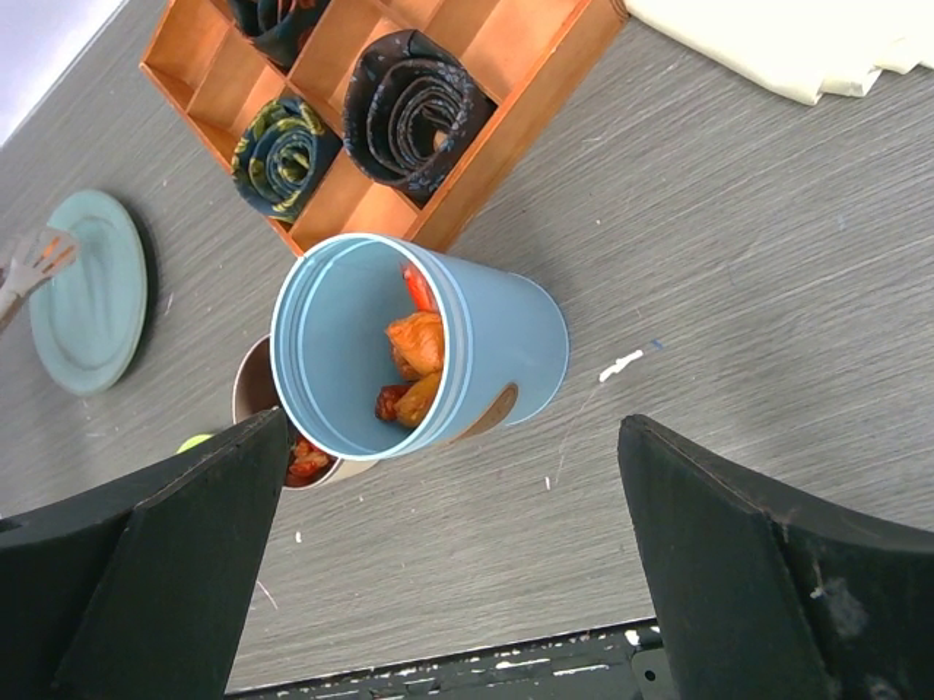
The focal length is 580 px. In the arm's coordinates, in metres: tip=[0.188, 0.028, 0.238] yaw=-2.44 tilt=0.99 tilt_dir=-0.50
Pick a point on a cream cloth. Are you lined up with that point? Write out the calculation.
Cream cloth: pixel (806, 50)
Spot straight below the gripper: (639, 392)
Offset right in the picture ≈ 0.091 m
Offset up in the picture ≈ 0.178 m
Picture right, in the arm's axes = (cos(yaw), sin(yaw)) = (cos(-2.44), sin(-2.44)) = (-0.764, -0.645)
Picture up, in the arm's axes = (-sin(yaw), cos(yaw)) = (0.645, -0.764)
Move = offset right × picture right + offset up × picture up = 0.091 × (-0.764, -0.645) + 0.178 × (0.645, -0.764) = (0.045, -0.195) m
Goal = tip + move = (0.188, 0.028) + (0.045, -0.195) = (0.233, -0.167) m
Distance to move = √(0.045² + (-0.195)²) = 0.200 m
Lined up (within 0.02 m)? 0.200 ≥ 0.02, so no
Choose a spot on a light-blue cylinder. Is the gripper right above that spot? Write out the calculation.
Light-blue cylinder: pixel (345, 292)
Spot straight below the gripper: (639, 392)
Offset right in the picture ≈ -0.128 m
Offset up in the picture ≈ 0.056 m
Picture right, in the arm's axes = (cos(yaw), sin(yaw)) = (cos(-2.44), sin(-2.44)) = (-0.764, -0.645)
Picture up, in the arm's axes = (-sin(yaw), cos(yaw)) = (0.645, -0.764)
Move = offset right × picture right + offset up × picture up = -0.128 × (-0.764, -0.645) + 0.056 × (0.645, -0.764) = (0.134, 0.040) m
Goal = tip + move = (0.188, 0.028) + (0.134, 0.040) = (0.322, 0.068) m
Distance to move = √(0.134² + 0.040²) = 0.140 m
Lined up (within 0.02 m)? 0.140 ≥ 0.02, so no
